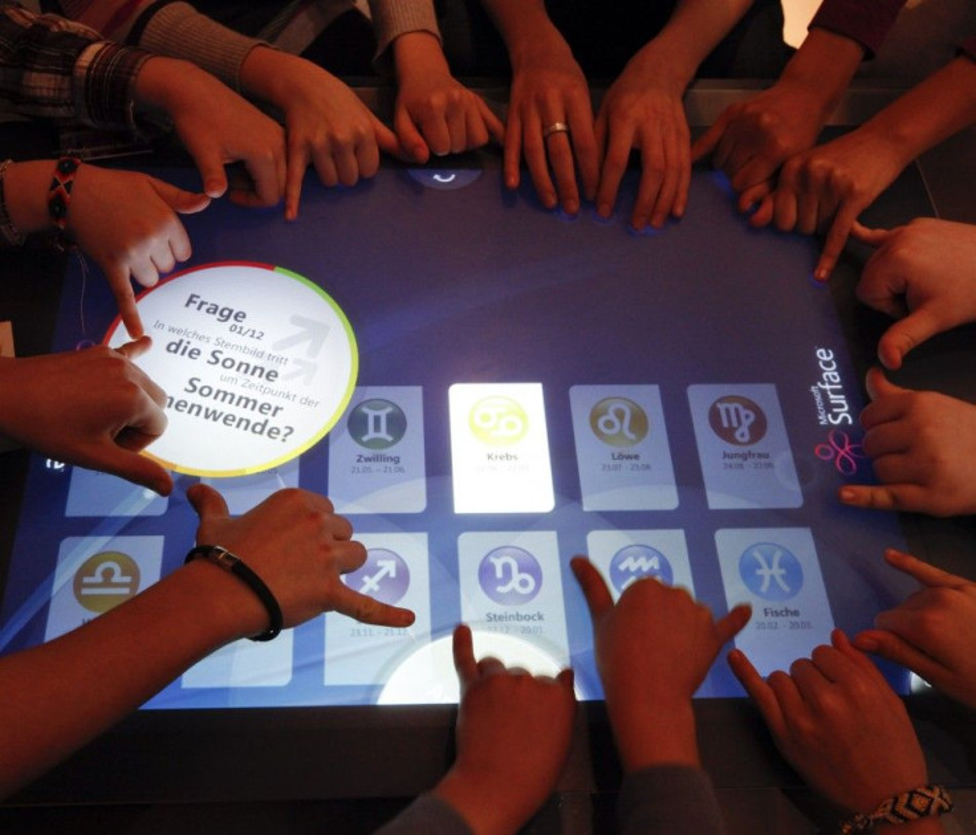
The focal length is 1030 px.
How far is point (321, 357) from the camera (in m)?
0.75
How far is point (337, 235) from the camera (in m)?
0.81
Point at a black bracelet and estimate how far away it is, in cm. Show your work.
Pixel: (248, 581)
Opposite edges: (208, 545), (281, 626)
Apparent span = √((281 - 208)² + (626 - 545)²) = 109 px
Actual span ≈ 6.6 cm
Distance = focal length · actual span / apparent span = 1030 · 6.6 / 109 = 62.4 cm
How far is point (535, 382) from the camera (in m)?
0.75
